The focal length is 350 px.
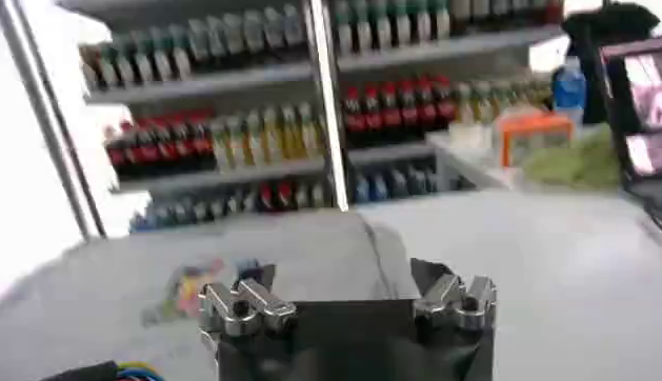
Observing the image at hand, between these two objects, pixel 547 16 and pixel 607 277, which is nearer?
pixel 607 277

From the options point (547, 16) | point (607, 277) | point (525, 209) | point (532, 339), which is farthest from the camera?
point (547, 16)

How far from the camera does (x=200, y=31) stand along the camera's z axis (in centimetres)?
113.9

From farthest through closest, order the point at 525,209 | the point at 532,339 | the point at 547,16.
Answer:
1. the point at 547,16
2. the point at 525,209
3. the point at 532,339

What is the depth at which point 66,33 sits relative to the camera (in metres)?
1.211

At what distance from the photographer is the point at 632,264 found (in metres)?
0.334

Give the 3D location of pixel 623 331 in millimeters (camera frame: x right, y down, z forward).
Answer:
(230, 110, 266)

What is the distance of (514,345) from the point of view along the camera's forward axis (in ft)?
0.865

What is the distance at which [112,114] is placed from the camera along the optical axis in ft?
4.548

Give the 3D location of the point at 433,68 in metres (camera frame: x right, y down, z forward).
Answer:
(0.370, -0.440, 1.262)

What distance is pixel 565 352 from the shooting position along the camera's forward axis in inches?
10.03

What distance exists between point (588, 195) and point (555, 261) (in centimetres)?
18.1

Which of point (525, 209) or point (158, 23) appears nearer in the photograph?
point (525, 209)

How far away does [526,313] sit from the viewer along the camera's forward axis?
29.1 cm

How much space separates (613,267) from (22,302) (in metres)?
0.602

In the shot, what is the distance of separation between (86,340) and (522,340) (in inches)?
14.65

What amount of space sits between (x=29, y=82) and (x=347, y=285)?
1.332 meters

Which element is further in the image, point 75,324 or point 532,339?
point 75,324

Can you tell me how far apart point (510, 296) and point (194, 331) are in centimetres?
28.6

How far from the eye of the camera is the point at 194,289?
361 mm

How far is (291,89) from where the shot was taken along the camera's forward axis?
124.2 centimetres

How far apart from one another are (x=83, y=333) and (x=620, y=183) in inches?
26.65

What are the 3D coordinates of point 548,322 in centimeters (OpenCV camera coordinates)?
(18.0, 10.9, 28.0)
